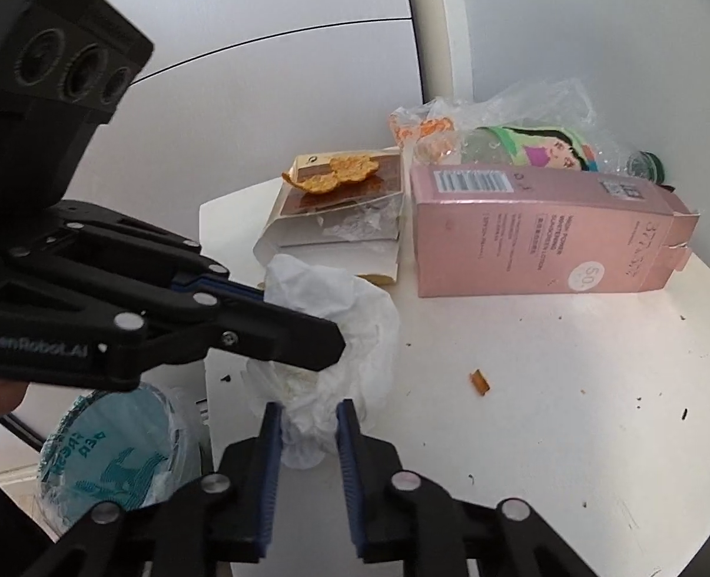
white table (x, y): x=576, y=438
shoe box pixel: not in the image
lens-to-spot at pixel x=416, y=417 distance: 5.8in
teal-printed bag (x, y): x=116, y=457
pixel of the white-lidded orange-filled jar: not in this picture
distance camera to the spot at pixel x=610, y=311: 6.9in
